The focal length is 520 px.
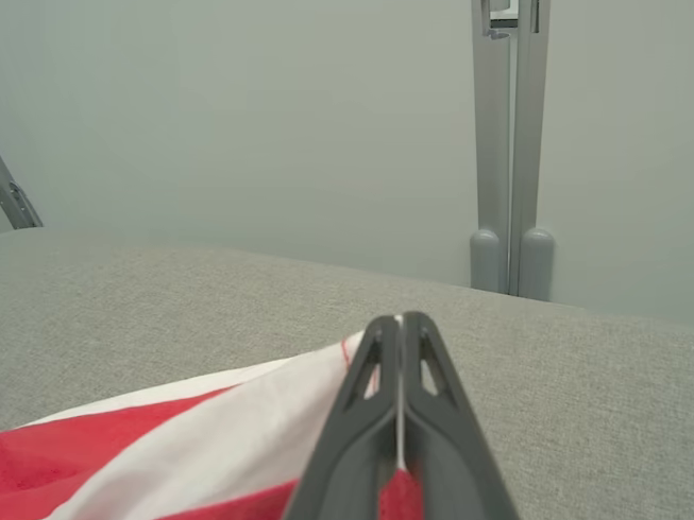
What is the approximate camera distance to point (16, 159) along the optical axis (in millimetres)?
1058

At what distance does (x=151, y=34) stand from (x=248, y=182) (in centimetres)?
23.1

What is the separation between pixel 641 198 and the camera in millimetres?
559

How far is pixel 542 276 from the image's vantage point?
0.666 meters

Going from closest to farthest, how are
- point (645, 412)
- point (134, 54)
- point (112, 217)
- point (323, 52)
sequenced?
point (645, 412), point (323, 52), point (134, 54), point (112, 217)

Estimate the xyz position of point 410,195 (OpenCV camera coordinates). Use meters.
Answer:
(0.084, -0.084, 0.686)

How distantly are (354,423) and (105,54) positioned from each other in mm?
860

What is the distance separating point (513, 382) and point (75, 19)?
0.807m

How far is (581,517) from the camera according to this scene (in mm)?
213

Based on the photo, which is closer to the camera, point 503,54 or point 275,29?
point 503,54

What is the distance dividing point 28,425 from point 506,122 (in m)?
0.520

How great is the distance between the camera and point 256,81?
69.8 cm

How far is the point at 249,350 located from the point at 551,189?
0.428 meters

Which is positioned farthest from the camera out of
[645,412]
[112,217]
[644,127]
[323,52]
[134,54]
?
[112,217]

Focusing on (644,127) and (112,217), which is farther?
(112,217)

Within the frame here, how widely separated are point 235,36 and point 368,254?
333mm

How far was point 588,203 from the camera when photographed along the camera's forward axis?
1.946 feet

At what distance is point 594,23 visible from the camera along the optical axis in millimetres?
497

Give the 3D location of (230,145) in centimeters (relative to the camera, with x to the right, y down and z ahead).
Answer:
(-16.8, -16.5, 78.2)

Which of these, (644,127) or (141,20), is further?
(141,20)

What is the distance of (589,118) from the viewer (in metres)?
0.544

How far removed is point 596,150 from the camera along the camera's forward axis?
55.7cm

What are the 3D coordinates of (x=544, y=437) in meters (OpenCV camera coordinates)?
(0.098, 0.088, 0.249)
